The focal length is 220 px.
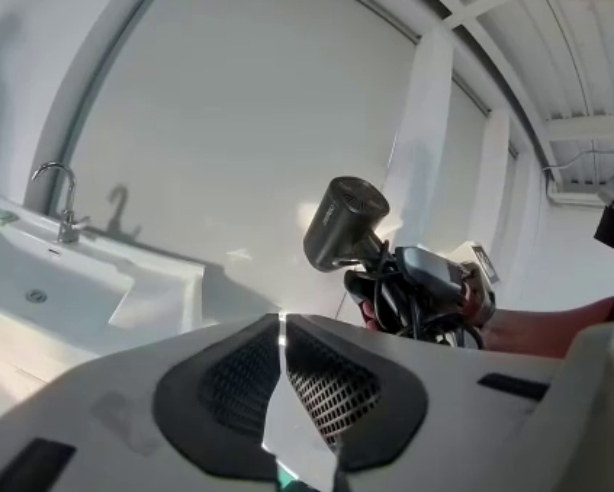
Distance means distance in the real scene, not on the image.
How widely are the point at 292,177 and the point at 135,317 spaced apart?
763mm

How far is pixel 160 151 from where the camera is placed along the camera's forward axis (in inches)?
26.10

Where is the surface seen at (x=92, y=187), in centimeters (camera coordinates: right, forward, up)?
(-81.2, 57.8, 19.1)

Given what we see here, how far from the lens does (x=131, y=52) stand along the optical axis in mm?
492

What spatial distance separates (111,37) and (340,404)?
47.41 inches

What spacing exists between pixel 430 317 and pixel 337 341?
15.8 centimetres

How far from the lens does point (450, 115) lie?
1.258 metres

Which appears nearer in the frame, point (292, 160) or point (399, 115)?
point (292, 160)

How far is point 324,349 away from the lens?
0.287 feet

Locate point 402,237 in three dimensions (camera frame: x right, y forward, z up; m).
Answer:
(0.482, 1.084, 0.035)

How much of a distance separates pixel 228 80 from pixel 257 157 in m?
0.356

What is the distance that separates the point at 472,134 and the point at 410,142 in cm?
88.9

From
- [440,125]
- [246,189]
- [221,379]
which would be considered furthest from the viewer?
[440,125]

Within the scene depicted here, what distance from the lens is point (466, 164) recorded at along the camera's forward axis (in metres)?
1.410

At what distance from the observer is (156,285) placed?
0.564 metres

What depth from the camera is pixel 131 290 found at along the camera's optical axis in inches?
18.86

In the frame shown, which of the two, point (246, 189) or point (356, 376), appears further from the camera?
point (246, 189)

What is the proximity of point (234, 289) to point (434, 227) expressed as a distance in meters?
1.248

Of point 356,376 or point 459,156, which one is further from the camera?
point 459,156

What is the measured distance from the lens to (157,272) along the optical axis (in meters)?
0.633

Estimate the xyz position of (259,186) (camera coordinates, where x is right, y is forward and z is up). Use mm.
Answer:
(-196, 862, 244)

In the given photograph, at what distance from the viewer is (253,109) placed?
2.536ft

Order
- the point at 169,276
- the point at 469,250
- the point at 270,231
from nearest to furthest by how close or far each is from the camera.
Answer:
1. the point at 469,250
2. the point at 169,276
3. the point at 270,231
